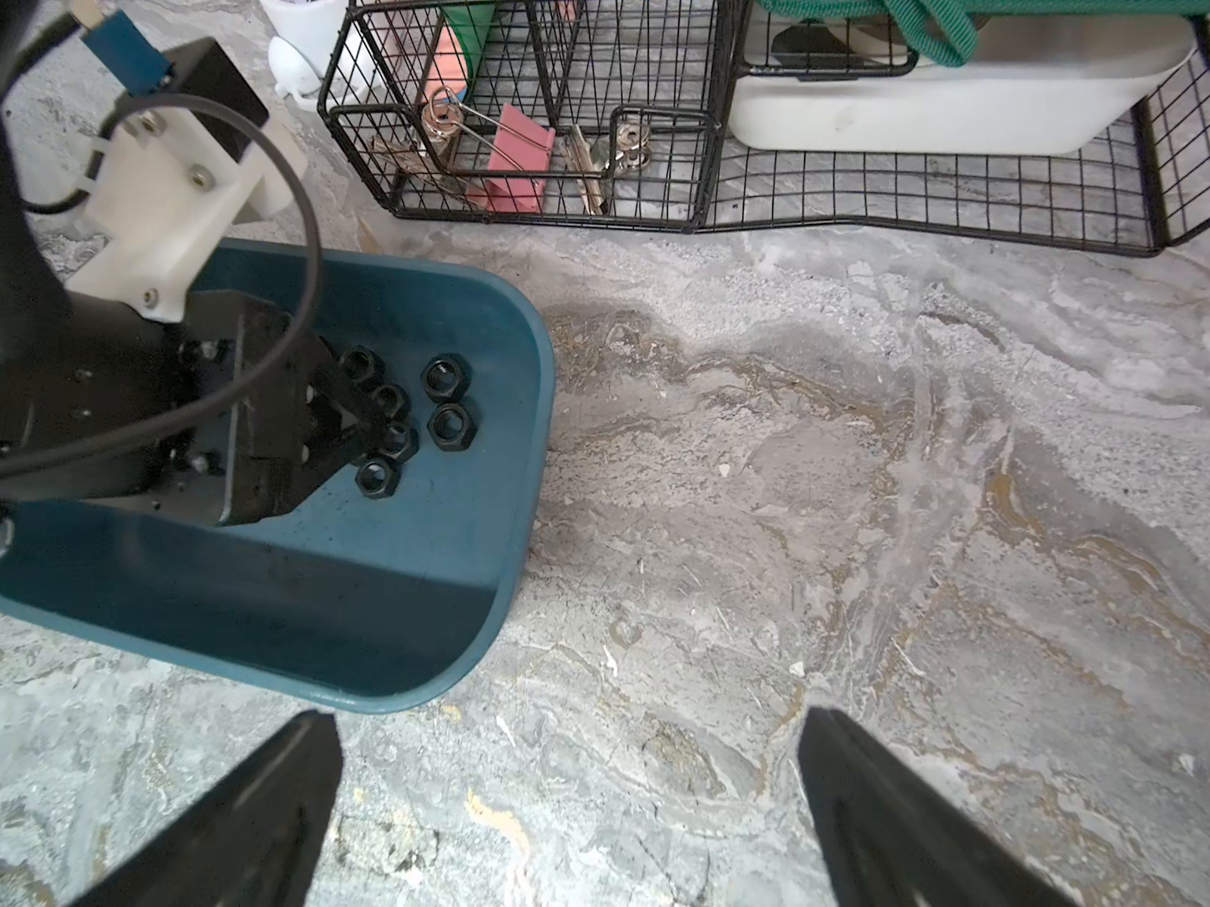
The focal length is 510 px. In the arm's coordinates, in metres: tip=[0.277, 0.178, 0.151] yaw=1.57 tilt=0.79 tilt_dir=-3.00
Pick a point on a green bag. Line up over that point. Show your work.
Green bag: at (947, 42)
Spot straight below the gripper: (620, 672)
Error right in the picture ≈ 0.129 m
Error up in the picture ≈ 0.210 m
Picture right, in the arm's axes = (cos(yaw), sin(yaw)) = (cos(1.57), sin(1.57)) = (0.001, 1.000)
Picture up, in the arm's axes = (-sin(yaw), cos(yaw)) = (-1.000, 0.001)
Move = error right × picture right + error up × picture up = 0.129 × (0.001, 1.000) + 0.210 × (-1.000, 0.001) = (-0.210, 0.129) m
Target = tip + move = (0.277, 0.178) + (-0.210, 0.129) = (0.067, 0.307) m
Distance to move = √((-0.210)² + 0.129²) = 0.246 m
Already lined up (within 0.02 m)? 0.246 ≥ 0.02, so no
